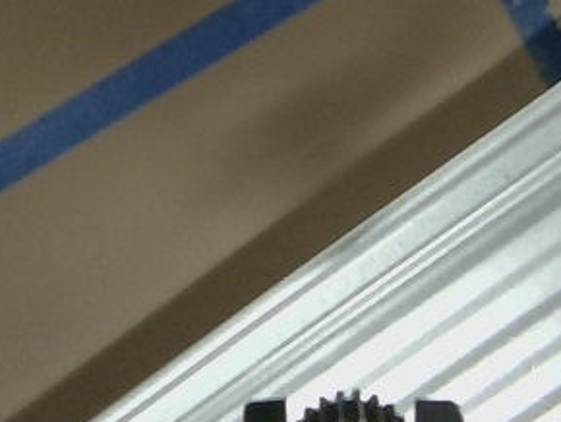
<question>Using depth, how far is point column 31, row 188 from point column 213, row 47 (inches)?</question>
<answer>2.2</answer>
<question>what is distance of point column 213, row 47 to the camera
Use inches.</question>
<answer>8.1</answer>
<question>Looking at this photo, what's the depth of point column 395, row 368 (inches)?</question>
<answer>8.6</answer>
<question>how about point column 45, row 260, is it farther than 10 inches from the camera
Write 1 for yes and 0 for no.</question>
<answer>0</answer>
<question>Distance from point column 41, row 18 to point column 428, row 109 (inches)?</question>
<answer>3.6</answer>
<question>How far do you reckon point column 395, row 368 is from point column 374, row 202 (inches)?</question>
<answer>1.6</answer>
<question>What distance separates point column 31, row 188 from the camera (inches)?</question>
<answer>8.4</answer>
